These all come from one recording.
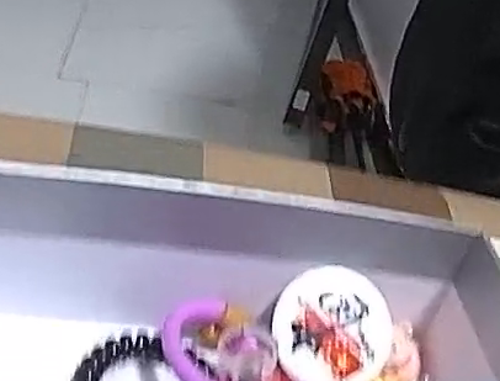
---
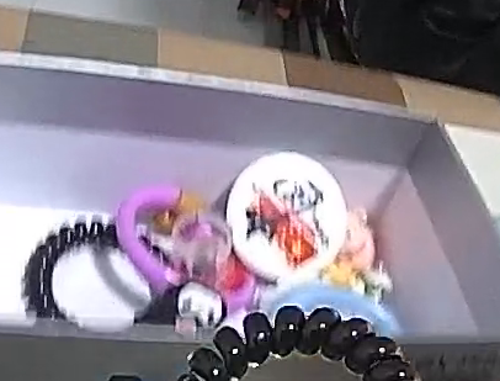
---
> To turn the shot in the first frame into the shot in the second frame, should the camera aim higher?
no
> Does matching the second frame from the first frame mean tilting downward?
yes
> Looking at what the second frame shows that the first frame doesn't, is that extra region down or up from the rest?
down
